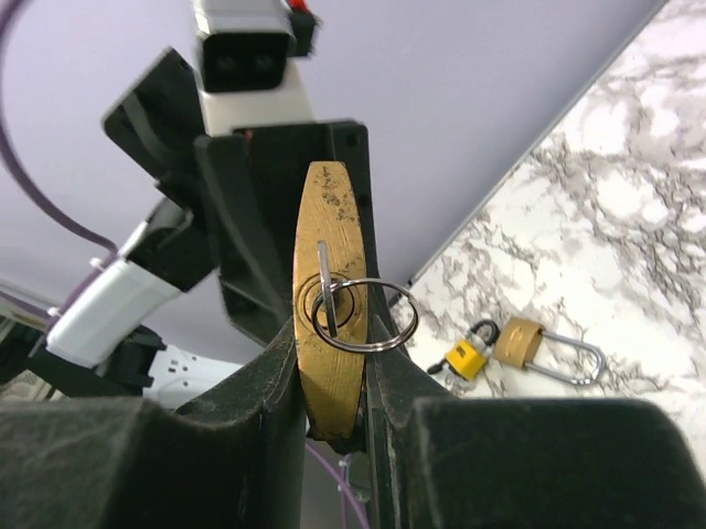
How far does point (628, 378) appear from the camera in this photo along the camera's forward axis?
397 mm

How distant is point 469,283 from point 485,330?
0.324 feet

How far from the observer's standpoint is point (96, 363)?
44.7cm

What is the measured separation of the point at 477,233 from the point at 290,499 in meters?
0.625

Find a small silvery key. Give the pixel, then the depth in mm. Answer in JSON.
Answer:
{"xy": [323, 289], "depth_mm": 97}

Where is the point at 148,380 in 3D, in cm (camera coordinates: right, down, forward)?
(-23.2, 12.7, 48.0)

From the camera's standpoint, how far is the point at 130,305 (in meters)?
0.386

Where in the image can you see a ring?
(381, 320)

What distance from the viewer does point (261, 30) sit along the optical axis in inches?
7.45

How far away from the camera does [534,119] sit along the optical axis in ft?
2.319

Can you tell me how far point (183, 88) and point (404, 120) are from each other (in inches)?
18.45

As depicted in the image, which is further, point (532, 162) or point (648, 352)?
point (532, 162)

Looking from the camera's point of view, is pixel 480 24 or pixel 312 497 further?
pixel 312 497

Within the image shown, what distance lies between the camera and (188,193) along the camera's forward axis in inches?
11.96

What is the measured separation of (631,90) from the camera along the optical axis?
1.862ft

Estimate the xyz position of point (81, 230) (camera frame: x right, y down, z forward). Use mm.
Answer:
(-424, -56, 662)

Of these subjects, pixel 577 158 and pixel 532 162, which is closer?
pixel 577 158

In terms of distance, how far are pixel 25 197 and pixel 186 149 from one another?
0.529 metres

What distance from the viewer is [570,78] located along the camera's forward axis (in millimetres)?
684
